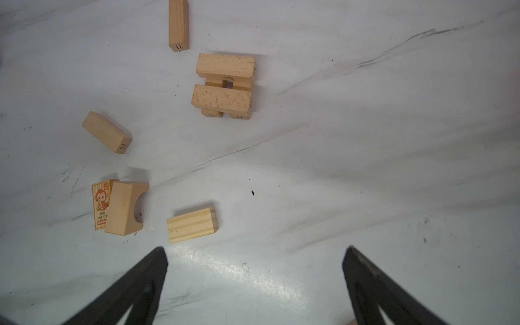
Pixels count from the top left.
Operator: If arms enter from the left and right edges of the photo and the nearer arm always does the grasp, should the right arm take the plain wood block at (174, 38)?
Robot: no
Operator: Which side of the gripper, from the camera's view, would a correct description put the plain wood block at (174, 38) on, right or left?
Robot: left
